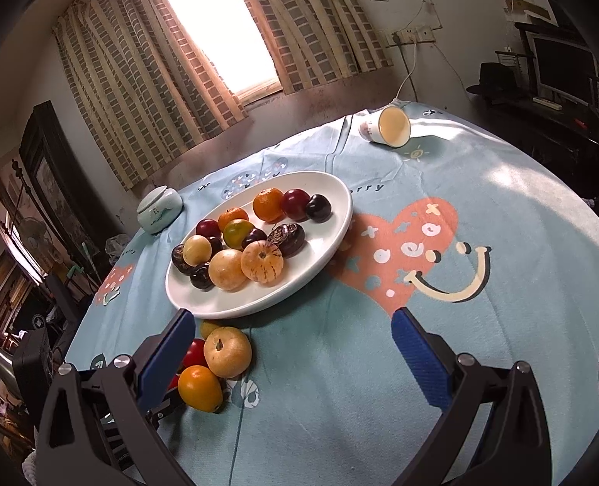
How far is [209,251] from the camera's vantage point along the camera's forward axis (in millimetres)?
282

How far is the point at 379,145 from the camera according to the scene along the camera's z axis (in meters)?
0.390

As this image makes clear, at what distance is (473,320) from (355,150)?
0.360 metres

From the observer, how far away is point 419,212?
227 millimetres

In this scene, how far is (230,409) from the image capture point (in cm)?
15.4

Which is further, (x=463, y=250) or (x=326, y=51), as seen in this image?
(x=326, y=51)

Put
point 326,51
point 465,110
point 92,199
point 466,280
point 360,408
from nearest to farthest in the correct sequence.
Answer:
point 360,408 < point 466,280 < point 326,51 < point 465,110 < point 92,199

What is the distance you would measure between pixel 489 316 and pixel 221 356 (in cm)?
20.5

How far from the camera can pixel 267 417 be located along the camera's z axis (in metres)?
0.140

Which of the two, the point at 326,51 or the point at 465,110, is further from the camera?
the point at 465,110

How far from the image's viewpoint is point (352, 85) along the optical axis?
872mm

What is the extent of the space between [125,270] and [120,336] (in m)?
0.241

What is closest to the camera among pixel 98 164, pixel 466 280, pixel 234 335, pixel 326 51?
pixel 466 280

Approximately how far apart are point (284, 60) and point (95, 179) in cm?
144.9

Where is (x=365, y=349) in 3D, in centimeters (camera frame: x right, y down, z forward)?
(4.8, 7.7, 15.5)

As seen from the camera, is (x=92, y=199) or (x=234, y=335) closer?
(x=234, y=335)

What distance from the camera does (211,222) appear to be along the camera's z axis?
13.04 inches

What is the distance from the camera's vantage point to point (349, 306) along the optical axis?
188 millimetres

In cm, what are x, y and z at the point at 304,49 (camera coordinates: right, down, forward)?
(2.4, -73.6, 68.4)

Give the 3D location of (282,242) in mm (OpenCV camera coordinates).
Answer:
(-18, -1, 245)

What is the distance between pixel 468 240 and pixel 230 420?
25.3 cm

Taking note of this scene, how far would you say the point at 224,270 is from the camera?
0.235 m

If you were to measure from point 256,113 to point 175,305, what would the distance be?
39.89 inches
